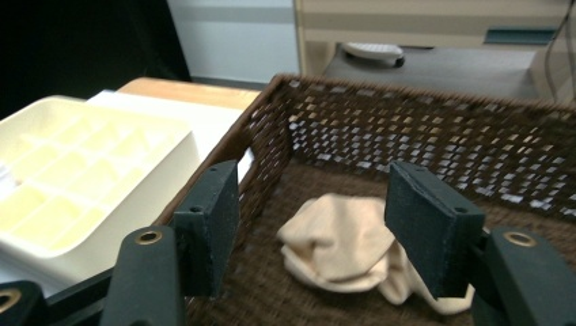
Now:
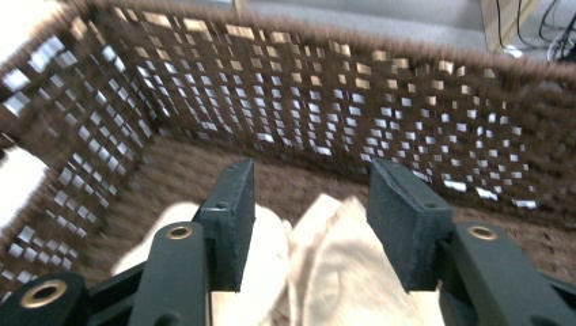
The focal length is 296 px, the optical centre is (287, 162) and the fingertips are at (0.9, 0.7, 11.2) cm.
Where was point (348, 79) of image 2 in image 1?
[429, 118]
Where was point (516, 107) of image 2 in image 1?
[544, 131]
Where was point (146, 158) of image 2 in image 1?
[283, 175]
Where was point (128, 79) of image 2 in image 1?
[285, 122]
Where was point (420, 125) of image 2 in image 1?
[479, 148]
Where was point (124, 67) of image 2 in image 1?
[285, 115]
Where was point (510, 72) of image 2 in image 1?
[534, 108]
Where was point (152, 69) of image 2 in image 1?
[300, 116]
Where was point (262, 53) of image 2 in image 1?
[376, 104]
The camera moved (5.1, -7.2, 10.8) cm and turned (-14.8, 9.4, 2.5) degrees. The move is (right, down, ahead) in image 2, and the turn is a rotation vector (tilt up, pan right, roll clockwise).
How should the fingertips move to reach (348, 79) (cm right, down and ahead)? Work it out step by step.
In image 1: (429, 118)
Lens distortion: small
Without the rotation = (429, 118) rotated by (14.8, -9.4, -2.5) degrees = (377, 35)
Shift in y = 35 - 79 = -44 px
Pixels from centre = 35 - 162 = -127 px
Depth = (focal length · move down - pixels from centre · move ahead) / shift = (296 · (-7.2) - (-127) · 10.8) / (-44) = (-2131.2 - (-1371.6)) / (-44) = -759.6 / (-44) = 17.3 cm
Right of the camera = (x - centre x) · depth / focal length = (348 - 287) · 17.3 / 296 = 3.6 cm
Down from the camera = (y - centre y) · depth / focal length = (79 - 162) · 17.3 / 296 = -4.9 cm
Offset = (right, down, depth) - fingertips = (3.6, -4.9, 17.3) - (0.9, 0.7, 11.2) = (2.7, -5.6, 6.1) cm
Between the fingers? no
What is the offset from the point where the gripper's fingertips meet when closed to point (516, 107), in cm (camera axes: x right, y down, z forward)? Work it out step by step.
In image 1: (544, 131)
Lens distortion: small
Without the rotation = (544, 131) rotated by (14.8, -9.4, -2.5) degrees = (478, 48)
Shift in y = 48 - 107 = -59 px
Pixels from centre = 48 - 162 = -114 px
Depth = (focal length · move down - pixels from centre · move ahead) / shift = (296 · (-7.2) - (-114) · 10.8) / (-59) = (-2131.2 - (-1231.2)) / (-59) = -900 / (-59) = 15.3 cm
Right of the camera ≈ 12.0 cm
Down from the camera ≈ -2.9 cm
Offset = (right, down, depth) - fingertips = (12.0, -2.9, 15.3) - (0.9, 0.7, 11.2) = (11.1, -3.6, 4.1) cm
Between the fingers? no
